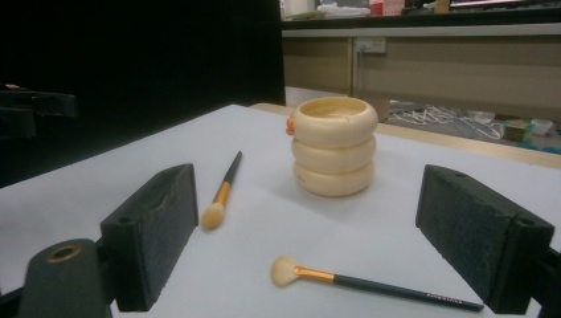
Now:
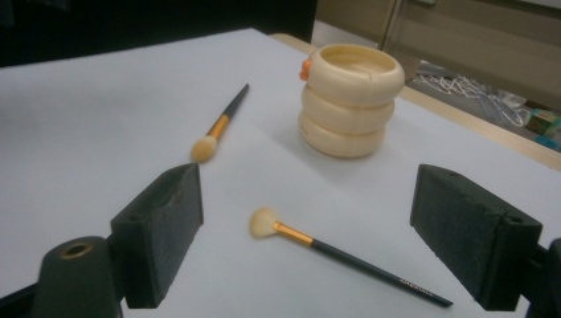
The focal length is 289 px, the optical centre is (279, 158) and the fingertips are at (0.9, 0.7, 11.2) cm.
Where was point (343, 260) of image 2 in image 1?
[369, 289]
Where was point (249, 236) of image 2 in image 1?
[273, 286]
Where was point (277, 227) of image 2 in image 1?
[298, 271]
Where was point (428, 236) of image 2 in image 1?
[434, 237]
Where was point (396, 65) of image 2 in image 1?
[366, 105]
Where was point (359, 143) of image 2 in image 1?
[353, 179]
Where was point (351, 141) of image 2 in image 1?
[345, 178]
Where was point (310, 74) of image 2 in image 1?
[295, 129]
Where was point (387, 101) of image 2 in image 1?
[367, 136]
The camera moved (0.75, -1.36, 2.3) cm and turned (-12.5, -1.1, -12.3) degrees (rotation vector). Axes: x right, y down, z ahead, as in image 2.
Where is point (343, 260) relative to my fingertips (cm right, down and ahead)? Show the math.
Same point in image 1: (369, 289)
Lens distortion: small
With the camera's turn undone = (369, 289) rotated by (12.5, 1.1, 12.3) degrees = (347, 235)
Shift in y = 235 − 260 = -25 px
Pixels from centre = 235 − 158 = 77 px
Depth = (focal length × move down − pixels from centre × move ahead) ÷ shift = (289 × (-1.36) − 77 × 2.3) ÷ (-25) = (-393.04 − 177.1) ÷ (-25) = -570.14 ÷ (-25) = 22.8 cm
Right of the camera = (x − centre x) × depth ÷ focal length = (343 − 279) × 22.8 ÷ 289 = 5.0 cm
Down from the camera = (y − centre y) × depth ÷ focal length = (260 − 158) × 22.8 ÷ 289 = 8.0 cm
From the fingertips = (right, down, depth) − fingertips = (5.0, 8.0, 22.8) − (0.9, 0.7, 11.2) = (4.1, 7.3, 11.6) cm
Between the fingers? no
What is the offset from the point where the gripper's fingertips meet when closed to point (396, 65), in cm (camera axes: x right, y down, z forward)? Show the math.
Same point in image 1: (366, 105)
Lens distortion: small
With the camera's turn undone = (366, 105) rotated by (12.5, 1.1, 12.3) degrees = (394, 58)
Shift in y = 58 − 65 = -7 px, too small to triangulate
Estimated depth ≈ 28.9 cm
Right of the camera = (x − centre x) × depth ÷ focal length = (396 − 279) × 28.9 ÷ 289 = 11.7 cm
Down from the camera = (y − centre y) × depth ÷ focal length = (65 − 158) × 28.9 ÷ 289 = -9.3 cm
From the fingertips = (right, down, depth) − fingertips = (11.7, -9.3, 28.9) − (0.9, 0.7, 11.2) = (10.8, -10.0, 17.7) cm
Between the fingers? no
